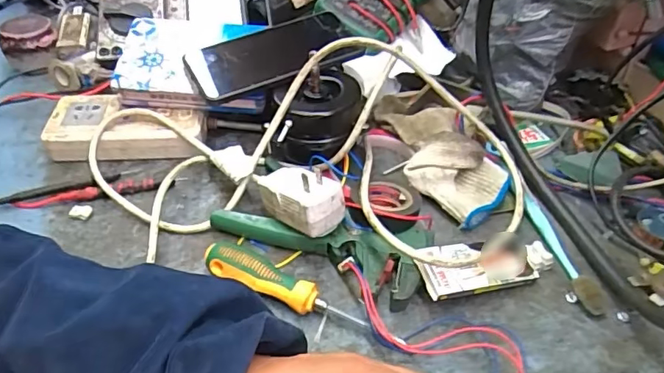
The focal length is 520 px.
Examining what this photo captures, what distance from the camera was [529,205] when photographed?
1.454 feet

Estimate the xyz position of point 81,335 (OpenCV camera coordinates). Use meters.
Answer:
(-0.124, 0.074, 0.255)

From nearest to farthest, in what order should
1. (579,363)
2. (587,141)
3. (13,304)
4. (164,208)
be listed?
(13,304), (579,363), (164,208), (587,141)

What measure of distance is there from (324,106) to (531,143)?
0.209m

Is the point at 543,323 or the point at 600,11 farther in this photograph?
the point at 600,11

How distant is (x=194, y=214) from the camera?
1.456 ft

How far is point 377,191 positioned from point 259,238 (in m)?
0.103

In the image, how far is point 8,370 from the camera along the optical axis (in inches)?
10.08

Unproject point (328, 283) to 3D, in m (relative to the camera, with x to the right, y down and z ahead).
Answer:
(-0.003, 0.072, 0.398)

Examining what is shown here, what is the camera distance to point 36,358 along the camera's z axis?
0.247m

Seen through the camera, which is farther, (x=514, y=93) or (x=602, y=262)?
(x=514, y=93)

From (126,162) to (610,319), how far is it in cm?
42.1

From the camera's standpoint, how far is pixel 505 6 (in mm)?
493

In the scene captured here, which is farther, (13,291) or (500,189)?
(500,189)

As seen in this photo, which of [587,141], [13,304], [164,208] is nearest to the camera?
[13,304]

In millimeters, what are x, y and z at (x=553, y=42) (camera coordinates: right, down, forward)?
(202, -132, 488)

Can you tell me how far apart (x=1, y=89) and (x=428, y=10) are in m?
0.522

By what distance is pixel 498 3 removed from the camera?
1.623ft

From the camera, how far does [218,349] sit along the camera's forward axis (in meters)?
0.247

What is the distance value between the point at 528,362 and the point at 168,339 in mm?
236

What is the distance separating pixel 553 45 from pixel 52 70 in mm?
515

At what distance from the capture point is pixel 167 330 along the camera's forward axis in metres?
0.252

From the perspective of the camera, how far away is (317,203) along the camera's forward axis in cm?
37.3
